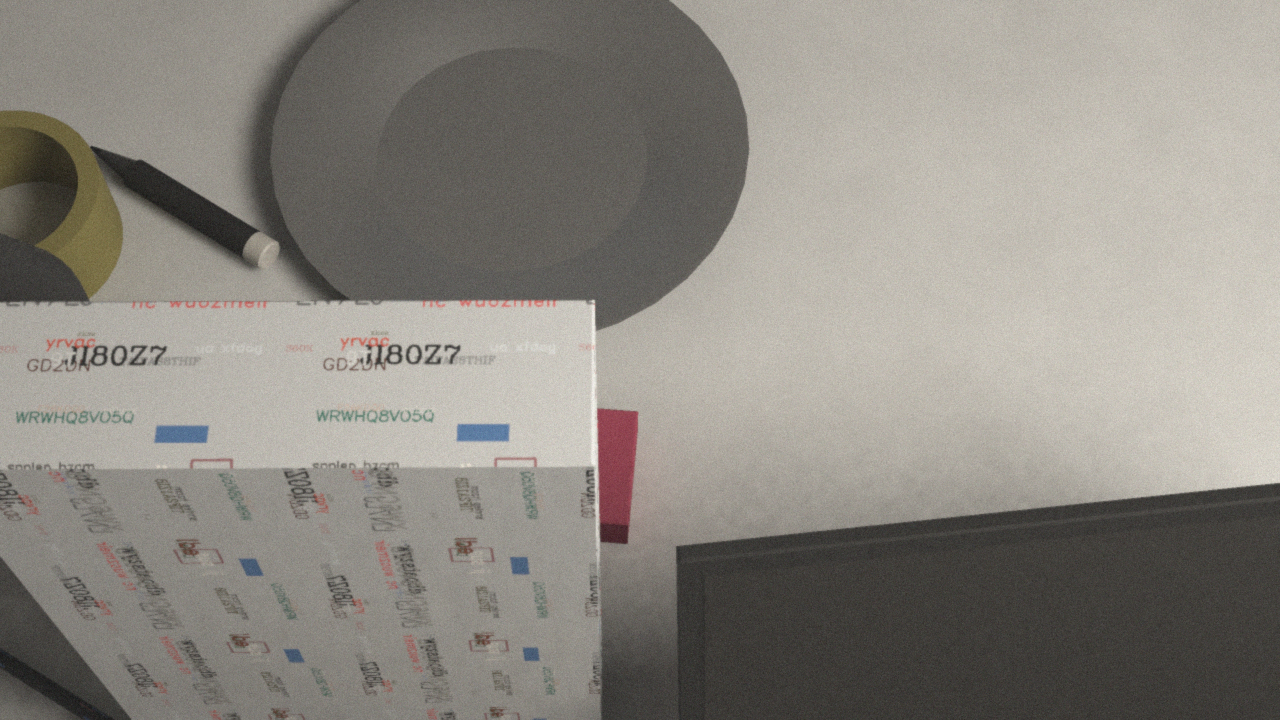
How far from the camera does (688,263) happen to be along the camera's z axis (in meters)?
0.873

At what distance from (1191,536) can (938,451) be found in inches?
8.84

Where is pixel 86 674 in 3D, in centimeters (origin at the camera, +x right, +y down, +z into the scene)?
(-24.6, 14.0, 79.0)

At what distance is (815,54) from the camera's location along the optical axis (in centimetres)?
95.9

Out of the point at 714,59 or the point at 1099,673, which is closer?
the point at 1099,673

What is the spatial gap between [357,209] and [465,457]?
1.374ft

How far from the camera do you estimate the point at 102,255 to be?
87.3 cm

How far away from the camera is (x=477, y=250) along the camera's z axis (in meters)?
0.892

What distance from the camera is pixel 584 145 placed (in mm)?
924

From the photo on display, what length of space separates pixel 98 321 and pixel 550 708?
0.263 meters

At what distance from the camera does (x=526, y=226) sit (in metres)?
0.900

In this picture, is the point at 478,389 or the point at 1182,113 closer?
the point at 478,389

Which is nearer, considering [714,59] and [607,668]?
[607,668]

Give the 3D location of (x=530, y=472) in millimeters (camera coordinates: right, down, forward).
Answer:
(-31, 32, 506)

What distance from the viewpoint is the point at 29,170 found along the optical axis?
35.61 inches

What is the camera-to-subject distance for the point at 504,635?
0.625 m

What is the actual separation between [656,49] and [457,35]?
10.7cm
